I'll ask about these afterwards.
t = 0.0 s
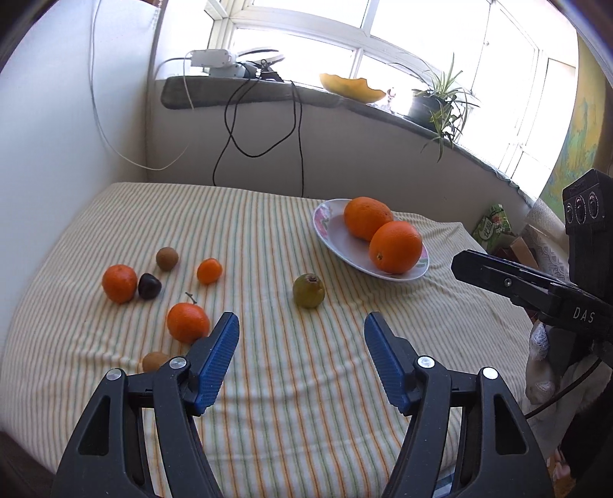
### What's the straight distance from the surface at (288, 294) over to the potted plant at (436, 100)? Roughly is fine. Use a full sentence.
As the crow flies, the surface at (288, 294) to the potted plant at (436, 100) is 608 mm.

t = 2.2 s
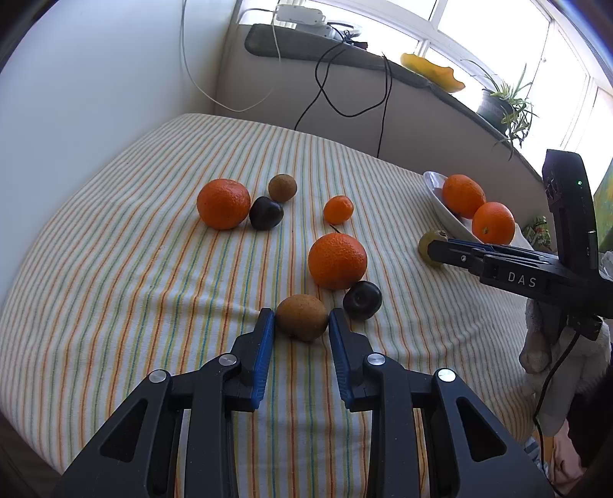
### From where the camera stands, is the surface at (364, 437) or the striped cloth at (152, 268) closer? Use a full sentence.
Of the two, the surface at (364, 437) and the striped cloth at (152, 268), the one nearest the camera is the surface at (364, 437).

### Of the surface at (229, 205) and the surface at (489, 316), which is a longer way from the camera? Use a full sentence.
Depth comparison of the surface at (229, 205) and the surface at (489, 316): the farther is the surface at (489, 316).

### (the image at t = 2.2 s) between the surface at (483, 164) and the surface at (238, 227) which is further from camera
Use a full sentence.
Depth comparison of the surface at (483, 164) and the surface at (238, 227): the farther is the surface at (483, 164).

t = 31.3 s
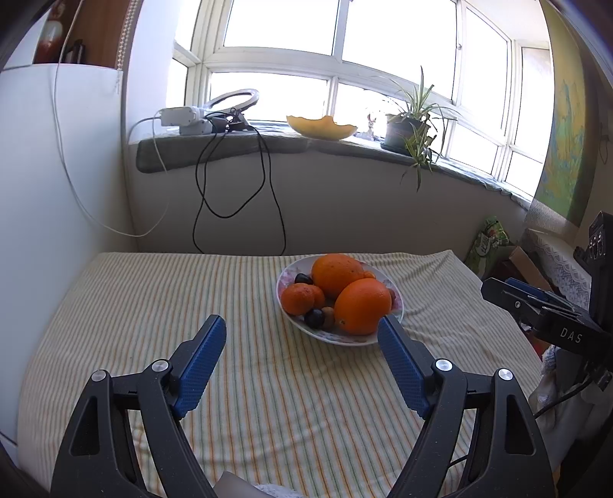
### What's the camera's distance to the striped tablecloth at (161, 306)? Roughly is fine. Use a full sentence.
Seen from the camera, the striped tablecloth at (161, 306) lies at a depth of 283 mm.

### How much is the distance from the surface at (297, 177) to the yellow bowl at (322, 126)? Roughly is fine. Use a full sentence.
Measured point to point, the surface at (297, 177) and the yellow bowl at (322, 126) are 135 mm apart.

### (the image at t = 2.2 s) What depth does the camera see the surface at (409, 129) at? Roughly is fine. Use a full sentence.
Measured from the camera, the surface at (409, 129) is 475 mm away.

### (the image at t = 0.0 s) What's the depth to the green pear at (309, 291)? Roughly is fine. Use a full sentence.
In camera coordinates, the green pear at (309, 291) has a depth of 224 mm.

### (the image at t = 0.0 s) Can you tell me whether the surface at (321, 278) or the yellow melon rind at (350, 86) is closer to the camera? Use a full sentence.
Of the surface at (321, 278) and the yellow melon rind at (350, 86), the shallower in depth is the surface at (321, 278).

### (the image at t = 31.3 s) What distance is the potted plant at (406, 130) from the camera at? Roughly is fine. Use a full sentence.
From the lens, the potted plant at (406, 130) is about 500 mm away.

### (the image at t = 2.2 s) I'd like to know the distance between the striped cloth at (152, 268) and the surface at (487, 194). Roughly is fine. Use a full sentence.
Going straight from the striped cloth at (152, 268) to the surface at (487, 194) covers 847 mm.

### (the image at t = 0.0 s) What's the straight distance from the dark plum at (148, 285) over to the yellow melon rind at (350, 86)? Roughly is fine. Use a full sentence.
The Euclidean distance from the dark plum at (148, 285) to the yellow melon rind at (350, 86) measures 553 mm.

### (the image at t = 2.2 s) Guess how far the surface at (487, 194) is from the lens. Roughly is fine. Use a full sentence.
The z-distance from the camera to the surface at (487, 194) is 573 mm.

